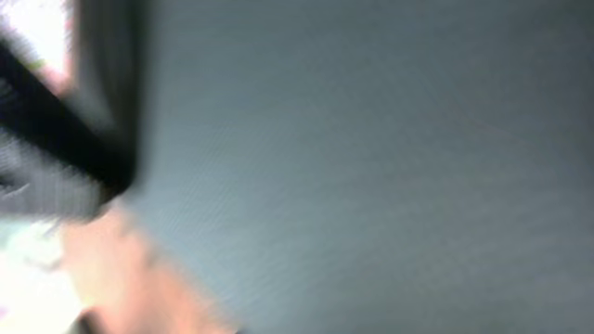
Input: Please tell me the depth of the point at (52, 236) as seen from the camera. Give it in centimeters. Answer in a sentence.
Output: In camera coordinates, the point at (52, 236) has a depth of 90.4cm.
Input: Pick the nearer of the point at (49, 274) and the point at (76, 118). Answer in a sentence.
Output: Measured from the camera, the closer of the point at (49, 274) and the point at (76, 118) is the point at (76, 118).
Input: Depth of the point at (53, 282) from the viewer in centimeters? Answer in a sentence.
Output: The distance from the camera to the point at (53, 282) is 92.8cm.
